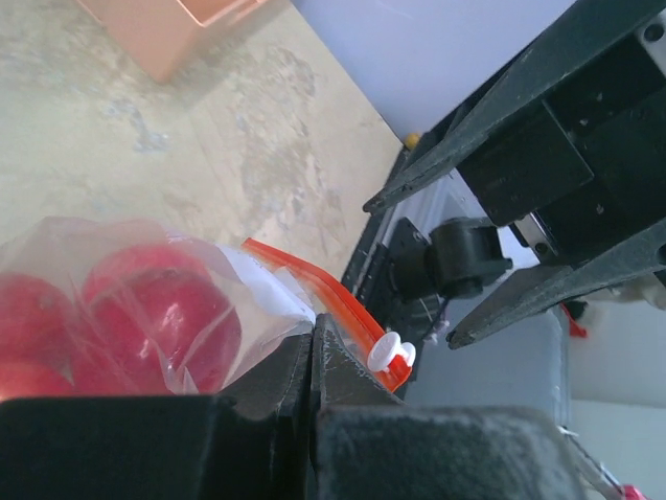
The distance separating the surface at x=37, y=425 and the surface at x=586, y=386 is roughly 304.8 cm.
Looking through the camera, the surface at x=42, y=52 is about 32.8 cm away.
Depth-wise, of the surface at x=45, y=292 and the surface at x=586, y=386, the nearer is the surface at x=45, y=292.
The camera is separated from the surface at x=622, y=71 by 15.0 cm.
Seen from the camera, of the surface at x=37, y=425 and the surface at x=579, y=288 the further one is the surface at x=579, y=288.
